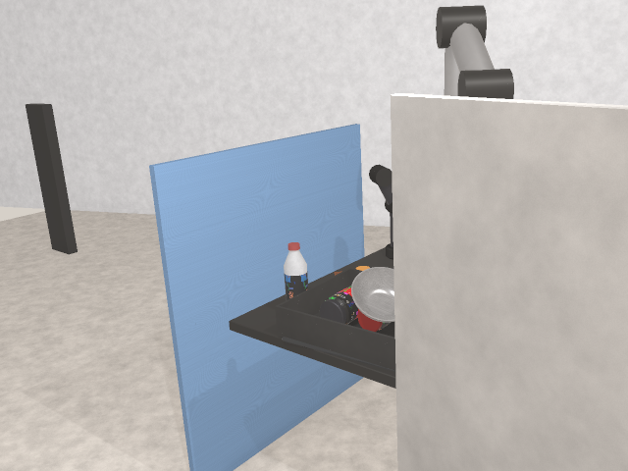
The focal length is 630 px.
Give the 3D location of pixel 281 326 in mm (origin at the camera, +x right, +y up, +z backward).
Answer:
(-77, -214, -1486)

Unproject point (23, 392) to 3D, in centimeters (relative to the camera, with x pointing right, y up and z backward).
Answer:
(-116.3, -63.1, -258.4)

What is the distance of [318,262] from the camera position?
2189 millimetres

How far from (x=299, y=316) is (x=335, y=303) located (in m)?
0.09

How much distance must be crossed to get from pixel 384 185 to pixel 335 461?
0.90 meters

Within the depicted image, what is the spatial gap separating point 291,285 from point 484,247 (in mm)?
1060

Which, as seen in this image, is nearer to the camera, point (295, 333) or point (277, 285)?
point (295, 333)

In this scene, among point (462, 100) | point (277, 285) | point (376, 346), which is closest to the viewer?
point (462, 100)

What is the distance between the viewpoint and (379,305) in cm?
145.5

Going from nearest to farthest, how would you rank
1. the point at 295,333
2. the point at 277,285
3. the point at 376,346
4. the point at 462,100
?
the point at 462,100 → the point at 376,346 → the point at 295,333 → the point at 277,285

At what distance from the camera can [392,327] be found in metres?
1.50

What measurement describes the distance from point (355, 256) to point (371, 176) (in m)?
0.51

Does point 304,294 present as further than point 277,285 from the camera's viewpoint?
No

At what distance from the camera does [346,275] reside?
1.69 m

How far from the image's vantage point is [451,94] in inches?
66.89

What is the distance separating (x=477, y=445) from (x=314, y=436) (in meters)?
1.64

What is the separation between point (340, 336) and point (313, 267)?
2.653 feet

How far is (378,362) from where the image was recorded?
52.19 inches

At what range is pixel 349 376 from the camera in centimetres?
244.1

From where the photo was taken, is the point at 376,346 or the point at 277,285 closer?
the point at 376,346

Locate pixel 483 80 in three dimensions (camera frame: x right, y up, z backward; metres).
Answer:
(0.406, 0.371, -1.491)

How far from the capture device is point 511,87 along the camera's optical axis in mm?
1486

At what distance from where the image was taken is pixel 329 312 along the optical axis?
149.5 cm
